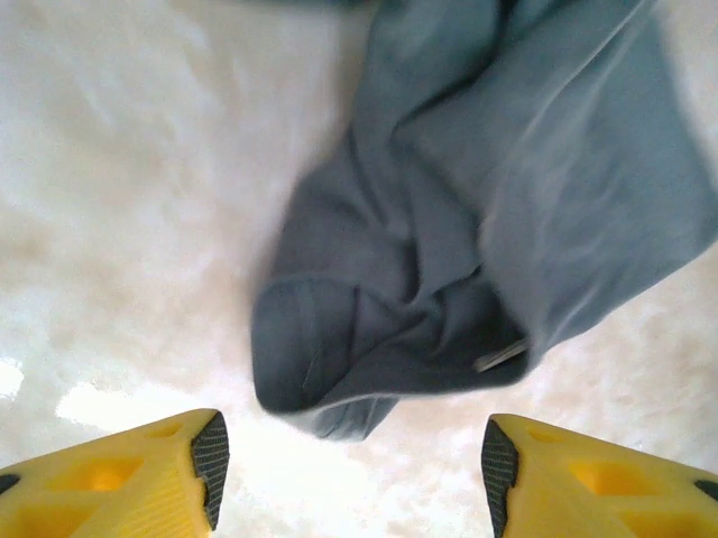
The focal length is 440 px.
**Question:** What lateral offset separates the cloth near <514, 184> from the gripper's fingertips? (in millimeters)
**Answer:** 69 mm to the right

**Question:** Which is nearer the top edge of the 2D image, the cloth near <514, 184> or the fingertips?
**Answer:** the cloth near <514, 184>

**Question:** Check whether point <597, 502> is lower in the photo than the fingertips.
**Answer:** yes

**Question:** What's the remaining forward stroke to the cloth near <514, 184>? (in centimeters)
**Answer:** 12.0 cm

